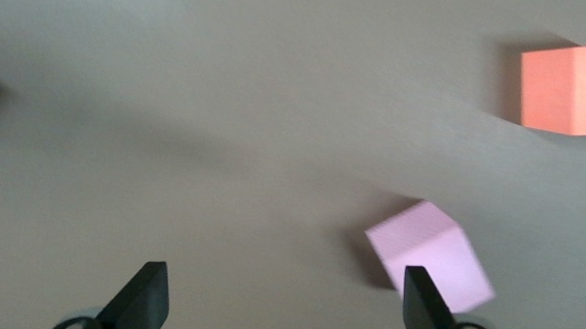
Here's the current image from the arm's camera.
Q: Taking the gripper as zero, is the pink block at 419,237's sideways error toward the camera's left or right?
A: Right
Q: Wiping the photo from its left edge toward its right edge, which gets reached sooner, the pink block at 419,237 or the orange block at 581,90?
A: The pink block
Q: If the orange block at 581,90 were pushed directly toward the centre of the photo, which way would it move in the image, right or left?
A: Left
